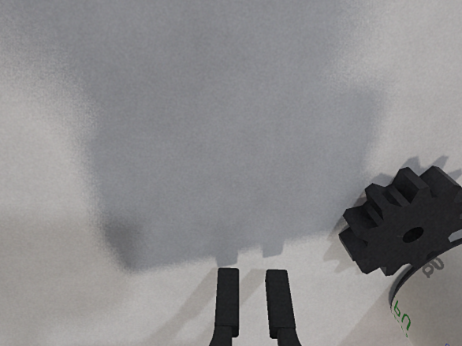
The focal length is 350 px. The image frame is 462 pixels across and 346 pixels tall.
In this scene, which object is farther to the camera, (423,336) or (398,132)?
(423,336)

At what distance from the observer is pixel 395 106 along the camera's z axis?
0.360ft

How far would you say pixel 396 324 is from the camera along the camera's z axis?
20.7cm

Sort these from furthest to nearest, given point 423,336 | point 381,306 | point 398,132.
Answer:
point 381,306, point 423,336, point 398,132

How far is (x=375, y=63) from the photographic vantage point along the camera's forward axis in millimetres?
99

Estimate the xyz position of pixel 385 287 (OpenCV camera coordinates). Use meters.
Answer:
(0.079, 0.059, 0.177)

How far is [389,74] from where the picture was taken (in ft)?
0.335

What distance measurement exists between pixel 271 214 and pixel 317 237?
0.089 ft

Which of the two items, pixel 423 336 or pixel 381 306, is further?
pixel 381 306

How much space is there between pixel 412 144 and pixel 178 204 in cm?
8.3

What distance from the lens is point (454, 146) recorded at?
12.6 cm

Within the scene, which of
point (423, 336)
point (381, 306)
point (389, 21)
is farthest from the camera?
point (381, 306)

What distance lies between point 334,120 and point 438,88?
0.035 metres

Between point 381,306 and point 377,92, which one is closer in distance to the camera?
point 377,92

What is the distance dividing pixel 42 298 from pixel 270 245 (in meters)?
0.087

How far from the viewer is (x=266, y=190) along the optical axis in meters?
0.119

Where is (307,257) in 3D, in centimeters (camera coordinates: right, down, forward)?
(3.3, 3.6, 14.8)

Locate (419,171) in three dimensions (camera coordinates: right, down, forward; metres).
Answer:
(0.070, -0.001, 0.130)

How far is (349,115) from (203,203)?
5.4cm

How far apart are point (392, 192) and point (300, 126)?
4.9 cm

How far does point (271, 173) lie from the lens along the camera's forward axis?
115 millimetres

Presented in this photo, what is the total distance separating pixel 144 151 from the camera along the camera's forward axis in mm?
100

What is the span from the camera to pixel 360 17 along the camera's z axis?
0.090 metres
